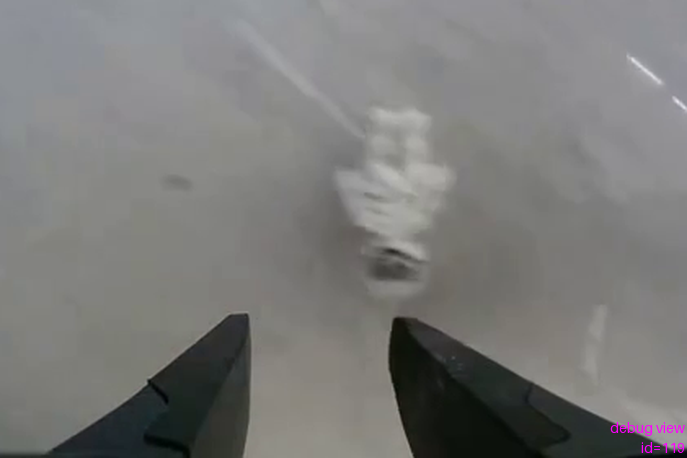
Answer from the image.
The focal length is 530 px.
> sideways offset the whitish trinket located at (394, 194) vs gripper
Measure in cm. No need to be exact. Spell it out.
Right one centimetre
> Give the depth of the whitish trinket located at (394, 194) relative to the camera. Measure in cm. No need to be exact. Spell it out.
Ten centimetres
